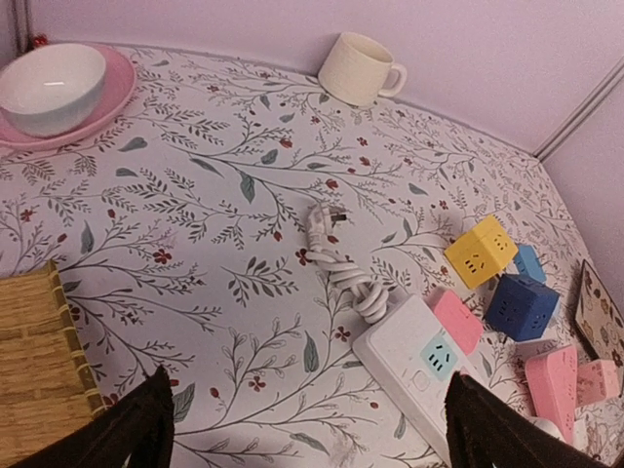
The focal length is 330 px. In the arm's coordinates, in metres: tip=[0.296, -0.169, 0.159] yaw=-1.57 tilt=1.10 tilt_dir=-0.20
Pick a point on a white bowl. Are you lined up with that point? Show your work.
White bowl: pixel (51, 88)
Where the gripper would land if lowered vertically: (232, 415)
Error right in the image: about -0.252 m
Error up in the image: about 0.261 m
Image right, in the arm's axes = (cos(yaw), sin(yaw)) = (cos(-1.57), sin(-1.57)) = (0.001, -1.000)
Image up, in the arm's axes = (-sin(yaw), cos(yaw)) = (1.000, 0.001)
Move = error right * image right + error up * image up = -0.252 * (0.001, -1.000) + 0.261 * (1.000, 0.001) = (0.261, 0.252) m
New position = tip + move = (0.296, -0.169) + (0.261, 0.252) = (0.557, 0.083) m
Distance to move = sqrt(0.261^2 + 0.252^2) = 0.363 m
Lined up (within 0.02 m)? 0.363 >= 0.02, so no
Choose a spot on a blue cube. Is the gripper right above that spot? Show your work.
Blue cube: pixel (523, 304)
Where the gripper would land if lowered vertically: (232, 415)
Error right in the image: about 0.281 m
Error up in the image: about 0.097 m
Image right, in the arm's axes = (cos(yaw), sin(yaw)) = (cos(-1.57), sin(-1.57)) = (0.001, -1.000)
Image up, in the arm's axes = (-sin(yaw), cos(yaw)) = (1.000, 0.001)
Move = error right * image right + error up * image up = 0.281 * (0.001, -1.000) + 0.097 * (1.000, 0.001) = (0.097, -0.281) m
New position = tip + move = (0.296, -0.169) + (0.097, -0.281) = (0.393, -0.450) m
Distance to move = sqrt(0.097^2 + (-0.281)^2) = 0.297 m
Lined up (within 0.02 m)? 0.297 >= 0.02, so no
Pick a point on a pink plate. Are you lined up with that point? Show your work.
Pink plate: pixel (120, 80)
Where the gripper would land if lowered vertically: (232, 415)
Error right in the image: about -0.187 m
Error up in the image: about 0.313 m
Image right, in the arm's axes = (cos(yaw), sin(yaw)) = (cos(-1.57), sin(-1.57)) = (0.001, -1.000)
Image up, in the arm's axes = (-sin(yaw), cos(yaw)) = (1.000, 0.001)
Move = error right * image right + error up * image up = -0.187 * (0.001, -1.000) + 0.313 * (1.000, 0.001) = (0.313, 0.187) m
New position = tip + move = (0.296, -0.169) + (0.313, 0.187) = (0.609, 0.018) m
Distance to move = sqrt(0.313^2 + 0.187^2) = 0.365 m
Lined up (within 0.02 m)? 0.365 >= 0.02, so no
